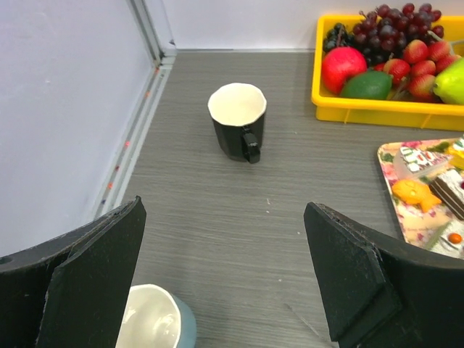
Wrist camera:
Which of the two, the orange fish-shaped pastry or the cup, is physically smaller? Return JSON.

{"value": "orange fish-shaped pastry"}

In the wrist camera image, does the orange fish-shaped pastry need to be moved right or left to be at the cup? Return JSON.

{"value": "left"}

Which vertical direction in the frame gets the cup over to the orange fish-shaped pastry? Return JSON.

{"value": "down"}

